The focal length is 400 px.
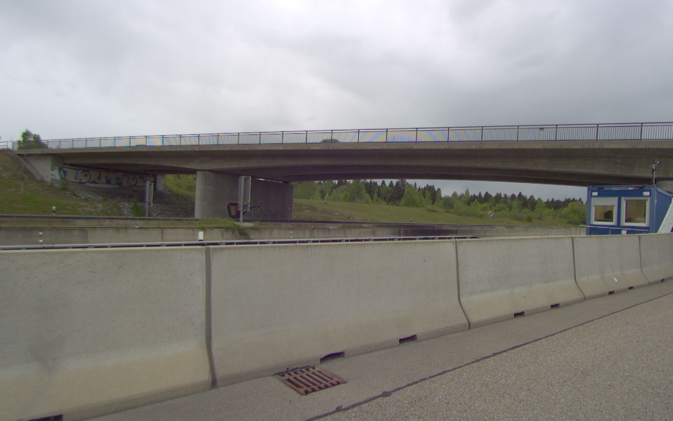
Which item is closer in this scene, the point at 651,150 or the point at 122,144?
the point at 651,150

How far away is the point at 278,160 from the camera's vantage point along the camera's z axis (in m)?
40.0

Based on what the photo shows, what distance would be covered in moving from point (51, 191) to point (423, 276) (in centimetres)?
5586

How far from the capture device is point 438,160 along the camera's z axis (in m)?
34.0

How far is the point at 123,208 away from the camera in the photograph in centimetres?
4518

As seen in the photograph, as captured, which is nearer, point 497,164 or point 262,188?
point 497,164

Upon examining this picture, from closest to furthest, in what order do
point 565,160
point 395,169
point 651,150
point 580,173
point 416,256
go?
point 416,256
point 651,150
point 565,160
point 580,173
point 395,169

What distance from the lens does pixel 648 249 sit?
10.3m

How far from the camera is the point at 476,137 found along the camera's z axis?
30.9 meters

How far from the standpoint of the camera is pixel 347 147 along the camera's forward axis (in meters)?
34.9

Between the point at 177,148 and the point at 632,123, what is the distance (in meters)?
39.8

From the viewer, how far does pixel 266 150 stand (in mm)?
38746

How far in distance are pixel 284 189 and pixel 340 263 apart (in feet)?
154

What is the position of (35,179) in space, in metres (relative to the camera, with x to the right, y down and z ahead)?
(-37.87, -3.78, 50.92)

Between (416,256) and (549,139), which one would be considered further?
(549,139)

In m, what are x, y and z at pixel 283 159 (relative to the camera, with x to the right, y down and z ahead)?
(-5.21, -4.84, 39.84)

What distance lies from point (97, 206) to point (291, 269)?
47232 mm

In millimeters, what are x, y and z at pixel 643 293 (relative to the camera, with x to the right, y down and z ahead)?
(6330, 1632, 8321)

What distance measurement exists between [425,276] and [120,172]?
204 feet

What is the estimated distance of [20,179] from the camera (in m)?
49.5

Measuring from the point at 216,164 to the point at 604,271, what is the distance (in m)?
39.7

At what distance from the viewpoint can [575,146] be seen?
28376 millimetres

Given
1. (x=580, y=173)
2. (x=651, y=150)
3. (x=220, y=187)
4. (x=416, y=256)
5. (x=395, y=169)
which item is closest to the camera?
(x=416, y=256)
